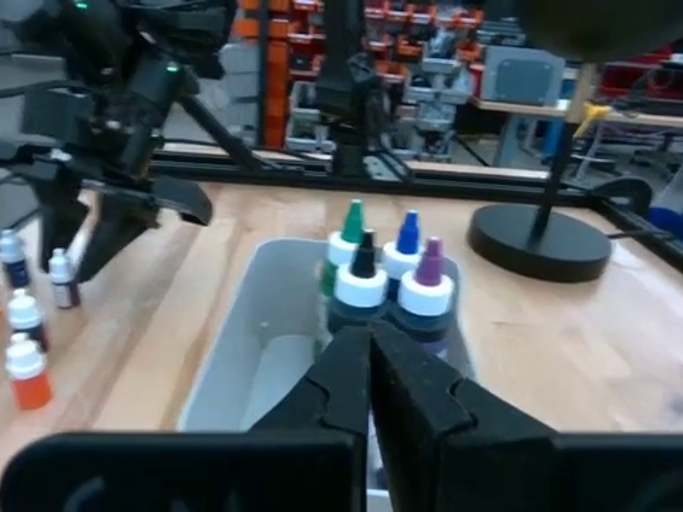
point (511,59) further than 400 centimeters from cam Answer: No.
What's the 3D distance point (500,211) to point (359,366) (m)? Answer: Close to 0.53 meters.
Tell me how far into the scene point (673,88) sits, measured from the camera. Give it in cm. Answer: Estimated at 356 centimeters.
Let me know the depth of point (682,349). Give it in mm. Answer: The camera is 394 millimeters from point (682,349).
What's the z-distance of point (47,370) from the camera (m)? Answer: Approximately 0.30 meters.
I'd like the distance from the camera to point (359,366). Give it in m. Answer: Somewhere near 0.08 meters.
